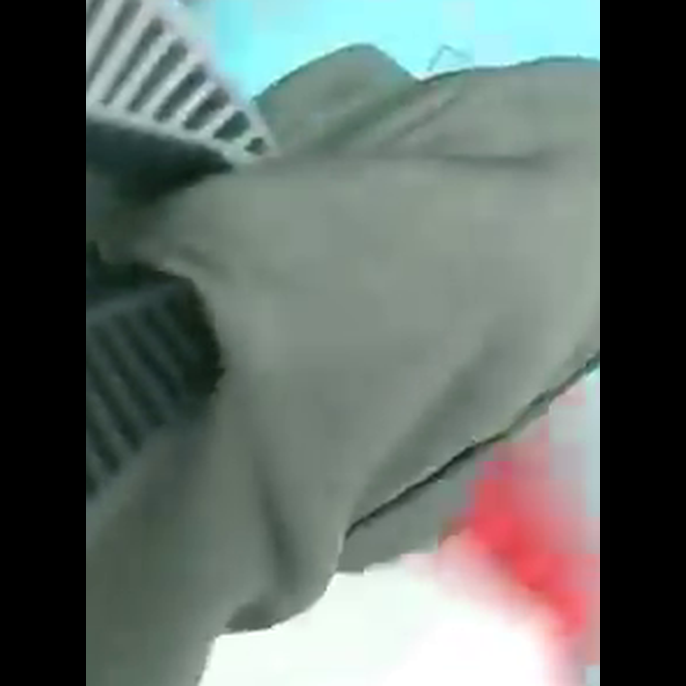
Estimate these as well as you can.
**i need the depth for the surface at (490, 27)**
36.2 cm.

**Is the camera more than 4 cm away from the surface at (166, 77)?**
yes

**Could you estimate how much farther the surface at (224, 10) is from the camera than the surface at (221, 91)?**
By about 23.6 cm.

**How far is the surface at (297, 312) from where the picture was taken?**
I'd say 11.4 cm.

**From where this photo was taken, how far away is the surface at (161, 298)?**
Its depth is about 11.0 cm.

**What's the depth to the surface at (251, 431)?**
The surface at (251, 431) sits about 11.5 cm away.

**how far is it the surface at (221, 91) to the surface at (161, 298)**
Straight line: 2.3 cm.

